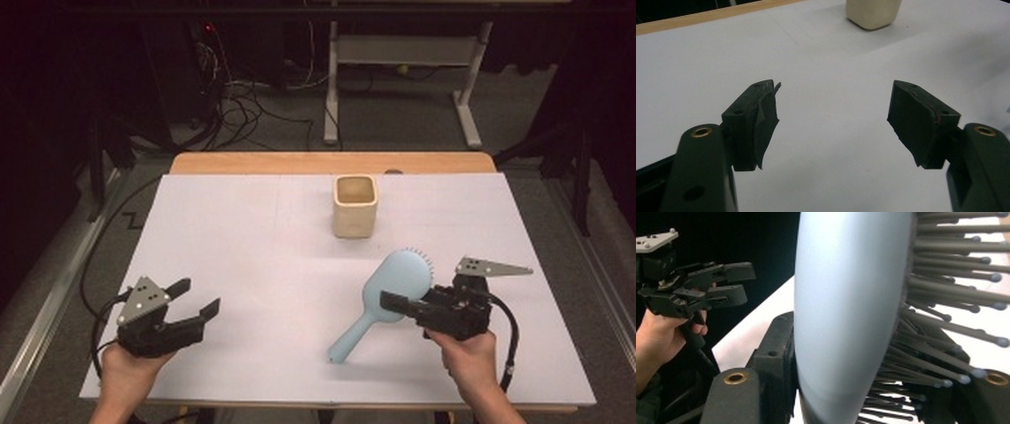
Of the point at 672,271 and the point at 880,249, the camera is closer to the point at 880,249.
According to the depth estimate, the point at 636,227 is 90.9 centimeters from the camera.
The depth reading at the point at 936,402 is 7.9 centimeters.
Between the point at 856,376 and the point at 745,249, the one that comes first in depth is the point at 856,376.
